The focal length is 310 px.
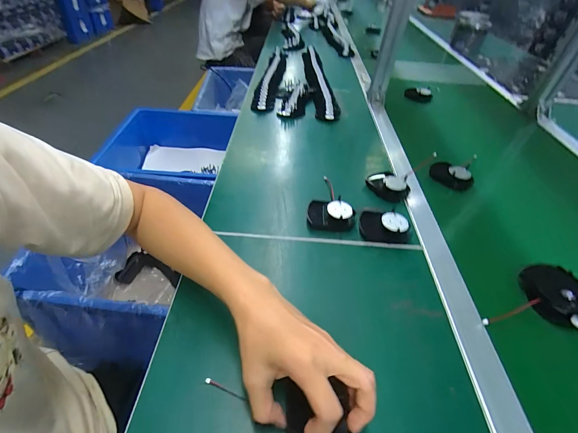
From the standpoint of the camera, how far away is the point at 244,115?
2.715 feet

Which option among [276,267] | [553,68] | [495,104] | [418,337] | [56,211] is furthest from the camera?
[495,104]

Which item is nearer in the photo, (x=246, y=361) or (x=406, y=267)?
(x=246, y=361)

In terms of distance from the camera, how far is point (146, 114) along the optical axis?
3.774ft

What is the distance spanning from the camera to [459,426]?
0.30 meters

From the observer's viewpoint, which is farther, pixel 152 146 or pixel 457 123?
pixel 152 146

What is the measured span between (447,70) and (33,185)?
49.26 inches

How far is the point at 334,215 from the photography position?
1.618ft

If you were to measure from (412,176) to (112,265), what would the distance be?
786 mm

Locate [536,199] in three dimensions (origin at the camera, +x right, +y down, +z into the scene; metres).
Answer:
(0.764, -0.053, 1.008)

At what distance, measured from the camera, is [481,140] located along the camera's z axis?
106.9cm

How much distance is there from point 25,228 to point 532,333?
52.41 inches

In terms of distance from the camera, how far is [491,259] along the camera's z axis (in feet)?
3.89

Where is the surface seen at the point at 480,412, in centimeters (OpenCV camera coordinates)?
(18.2, 18.9, 30.5)

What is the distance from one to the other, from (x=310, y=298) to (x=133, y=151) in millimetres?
1091

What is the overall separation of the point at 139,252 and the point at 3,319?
2.665 ft

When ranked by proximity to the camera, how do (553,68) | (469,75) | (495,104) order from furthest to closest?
(469,75)
(495,104)
(553,68)

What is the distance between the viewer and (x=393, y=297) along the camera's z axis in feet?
1.35

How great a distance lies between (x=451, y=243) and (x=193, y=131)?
1.12 meters

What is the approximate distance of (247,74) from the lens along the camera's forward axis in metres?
1.50

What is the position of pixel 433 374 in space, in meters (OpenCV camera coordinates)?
(0.155, 0.171, 0.340)

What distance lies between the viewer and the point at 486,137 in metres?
1.06

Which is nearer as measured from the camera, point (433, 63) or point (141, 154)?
point (433, 63)
